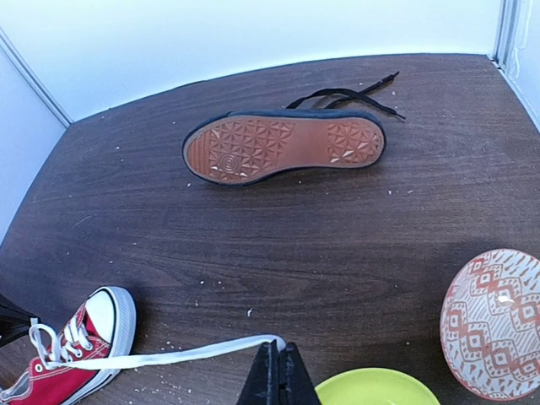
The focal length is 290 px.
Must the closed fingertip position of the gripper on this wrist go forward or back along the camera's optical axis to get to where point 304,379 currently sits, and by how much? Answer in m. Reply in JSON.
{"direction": "back", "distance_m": 0.025}

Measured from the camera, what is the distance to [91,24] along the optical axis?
475 millimetres

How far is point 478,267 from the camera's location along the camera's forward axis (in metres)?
0.184

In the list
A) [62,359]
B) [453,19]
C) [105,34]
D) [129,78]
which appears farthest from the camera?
[129,78]

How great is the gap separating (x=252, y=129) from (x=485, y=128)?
0.314 m

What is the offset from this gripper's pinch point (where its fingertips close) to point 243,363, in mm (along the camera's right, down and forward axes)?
(-31, 98, 146)

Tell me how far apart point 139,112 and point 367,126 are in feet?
1.692

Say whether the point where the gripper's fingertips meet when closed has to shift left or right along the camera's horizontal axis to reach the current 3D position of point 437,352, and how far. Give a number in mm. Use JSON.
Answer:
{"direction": "right", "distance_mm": 139}

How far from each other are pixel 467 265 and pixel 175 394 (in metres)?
0.292

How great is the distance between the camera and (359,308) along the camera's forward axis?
24.1 centimetres

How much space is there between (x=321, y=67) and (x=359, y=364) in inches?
18.55

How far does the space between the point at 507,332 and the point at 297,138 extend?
0.946ft

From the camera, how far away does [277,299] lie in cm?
26.8

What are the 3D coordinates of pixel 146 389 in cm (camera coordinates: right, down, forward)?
(-13.7, 20.2, 24.0)

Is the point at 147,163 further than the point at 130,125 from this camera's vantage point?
No

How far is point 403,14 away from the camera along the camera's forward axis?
400 mm

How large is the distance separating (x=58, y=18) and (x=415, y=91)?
79.0cm

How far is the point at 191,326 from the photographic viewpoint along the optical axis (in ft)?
0.894

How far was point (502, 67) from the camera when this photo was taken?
1.232 feet

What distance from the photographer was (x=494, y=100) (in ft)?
1.093

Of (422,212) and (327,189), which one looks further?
(327,189)

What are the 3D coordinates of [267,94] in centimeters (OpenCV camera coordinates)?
(-1.3, -18.1, 46.8)

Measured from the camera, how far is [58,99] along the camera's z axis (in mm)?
680

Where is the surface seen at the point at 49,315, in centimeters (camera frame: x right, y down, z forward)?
(-35.4, 18.1, 32.8)

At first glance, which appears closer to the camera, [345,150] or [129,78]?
[345,150]

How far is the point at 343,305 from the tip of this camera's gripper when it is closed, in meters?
0.172

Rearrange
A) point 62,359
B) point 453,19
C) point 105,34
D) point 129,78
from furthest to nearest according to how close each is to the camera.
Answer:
1. point 129,78
2. point 105,34
3. point 453,19
4. point 62,359
